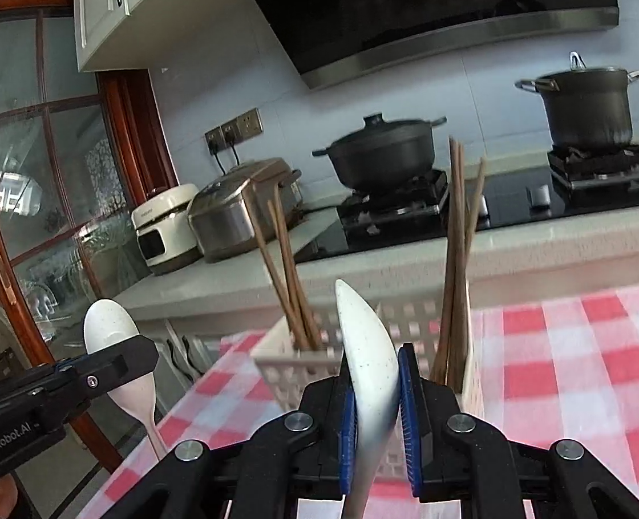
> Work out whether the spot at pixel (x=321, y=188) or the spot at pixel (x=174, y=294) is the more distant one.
the spot at pixel (x=321, y=188)
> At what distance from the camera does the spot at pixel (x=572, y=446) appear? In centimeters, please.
5.7 cm
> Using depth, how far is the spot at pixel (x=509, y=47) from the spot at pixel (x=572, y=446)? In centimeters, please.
104.0 cm
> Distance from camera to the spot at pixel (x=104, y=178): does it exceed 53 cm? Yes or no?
yes
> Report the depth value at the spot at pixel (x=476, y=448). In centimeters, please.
6.5 cm
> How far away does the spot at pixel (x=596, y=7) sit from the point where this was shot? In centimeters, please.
50.0 cm
